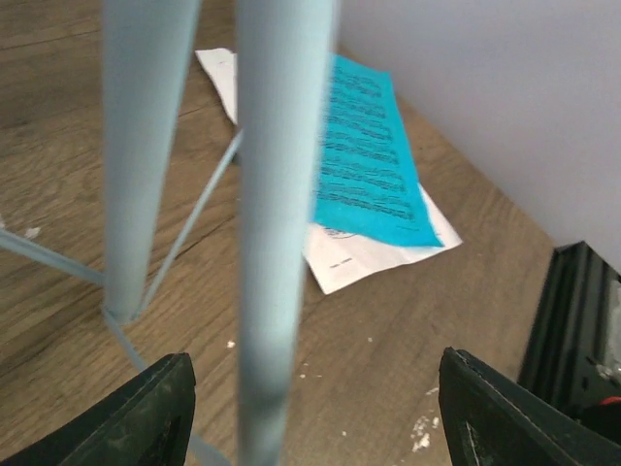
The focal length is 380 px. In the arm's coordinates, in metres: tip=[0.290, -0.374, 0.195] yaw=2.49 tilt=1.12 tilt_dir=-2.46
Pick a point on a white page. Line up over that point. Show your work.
White page: at (340, 257)
Where the gripper would land: (188, 453)
Error right in the image ≈ 0.105 m
Error up in the image ≈ 0.163 m
Image right, in the arm's axes = (cos(yaw), sin(yaw)) = (cos(2.49), sin(2.49)) = (-0.795, 0.606)
Image up, in the arm's axes = (-sin(yaw), cos(yaw)) = (-0.606, -0.795)
Move = error right × image right + error up × image up = 0.105 × (-0.795, 0.606) + 0.163 × (-0.606, -0.795) = (-0.182, -0.066) m
Goal = tip + move = (0.290, -0.374) + (-0.182, -0.066) = (0.108, -0.440) m
Distance to move = √((-0.182)² + (-0.066)²) = 0.194 m
Lined up before the move (within 0.02 m)? 0.194 ≥ 0.02, so no
